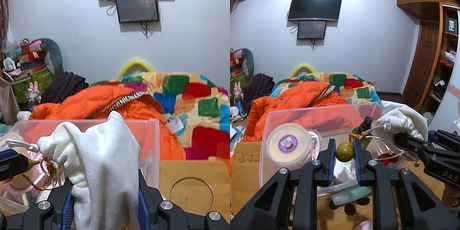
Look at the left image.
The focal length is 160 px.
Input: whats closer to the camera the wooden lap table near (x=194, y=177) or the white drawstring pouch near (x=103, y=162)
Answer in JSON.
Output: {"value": "white drawstring pouch"}
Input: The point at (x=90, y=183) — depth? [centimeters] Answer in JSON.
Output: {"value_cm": 8.1}
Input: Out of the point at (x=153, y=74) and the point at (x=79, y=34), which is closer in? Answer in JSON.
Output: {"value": "point at (x=153, y=74)"}
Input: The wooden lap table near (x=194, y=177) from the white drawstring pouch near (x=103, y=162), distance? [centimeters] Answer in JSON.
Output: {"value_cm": 20.6}
